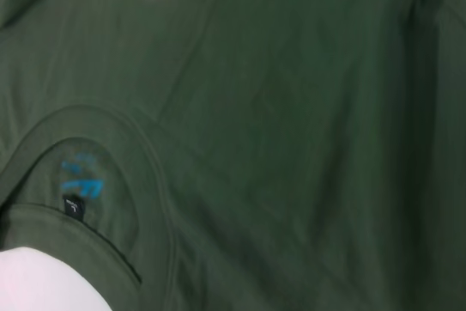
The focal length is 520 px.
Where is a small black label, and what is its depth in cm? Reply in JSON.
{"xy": [75, 207], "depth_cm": 31.6}
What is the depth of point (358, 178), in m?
0.21
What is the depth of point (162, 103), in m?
0.28
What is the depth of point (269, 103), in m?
0.24
